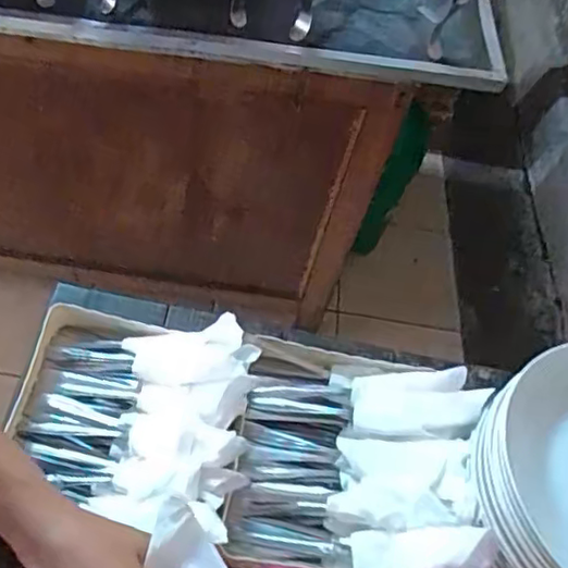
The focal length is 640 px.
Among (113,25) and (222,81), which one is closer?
(113,25)

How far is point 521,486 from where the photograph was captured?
0.593 meters

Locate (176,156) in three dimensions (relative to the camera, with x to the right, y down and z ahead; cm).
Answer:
(-19.2, -23.0, 112.5)

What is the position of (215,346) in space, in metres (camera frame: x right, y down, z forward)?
(-0.067, 0.059, 0.626)

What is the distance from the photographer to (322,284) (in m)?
1.374

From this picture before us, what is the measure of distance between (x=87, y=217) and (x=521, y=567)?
961mm

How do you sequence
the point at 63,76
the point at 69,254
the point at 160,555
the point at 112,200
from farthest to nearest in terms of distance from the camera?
the point at 69,254
the point at 112,200
the point at 63,76
the point at 160,555

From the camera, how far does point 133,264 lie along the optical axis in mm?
1365

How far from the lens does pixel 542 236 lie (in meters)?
1.809

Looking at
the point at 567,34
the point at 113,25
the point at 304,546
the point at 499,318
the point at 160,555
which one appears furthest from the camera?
the point at 567,34

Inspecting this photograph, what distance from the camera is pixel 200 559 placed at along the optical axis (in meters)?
0.403

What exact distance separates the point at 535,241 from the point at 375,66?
42.31 inches

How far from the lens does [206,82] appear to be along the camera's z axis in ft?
3.167

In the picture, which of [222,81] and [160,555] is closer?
[160,555]

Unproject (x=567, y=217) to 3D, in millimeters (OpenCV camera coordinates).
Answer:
(727, -182, 1785)

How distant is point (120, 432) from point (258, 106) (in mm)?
588

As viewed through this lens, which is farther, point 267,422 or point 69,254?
point 69,254

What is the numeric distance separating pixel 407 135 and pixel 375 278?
39.2 centimetres

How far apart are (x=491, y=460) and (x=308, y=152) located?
62.2cm

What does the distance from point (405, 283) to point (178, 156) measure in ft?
2.679

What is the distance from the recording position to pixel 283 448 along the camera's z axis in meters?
0.666

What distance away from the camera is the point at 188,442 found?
0.607 metres

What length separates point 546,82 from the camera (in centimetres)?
206.5
